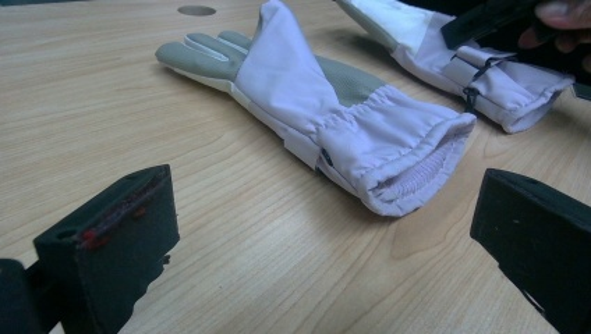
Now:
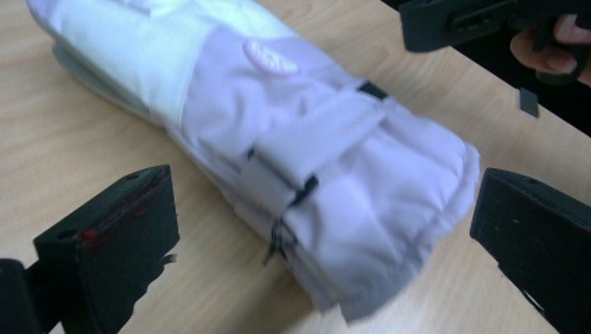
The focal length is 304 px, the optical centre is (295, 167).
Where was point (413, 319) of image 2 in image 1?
hidden
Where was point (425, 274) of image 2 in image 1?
hidden
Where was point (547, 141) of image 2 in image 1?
out of view
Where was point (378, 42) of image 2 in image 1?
hidden
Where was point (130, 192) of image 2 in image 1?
on the gripper
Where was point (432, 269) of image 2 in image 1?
hidden
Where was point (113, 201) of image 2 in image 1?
on the gripper
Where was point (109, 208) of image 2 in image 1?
on the gripper
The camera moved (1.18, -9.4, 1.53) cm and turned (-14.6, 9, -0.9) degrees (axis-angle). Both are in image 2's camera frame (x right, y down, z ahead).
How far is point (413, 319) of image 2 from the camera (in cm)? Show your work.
Same point in image 1: hidden, so can't triangulate
Estimated depth: about 17.1 cm
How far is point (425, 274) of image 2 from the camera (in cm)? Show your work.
Same point in image 1: hidden, so can't triangulate
Estimated depth: about 18.9 cm
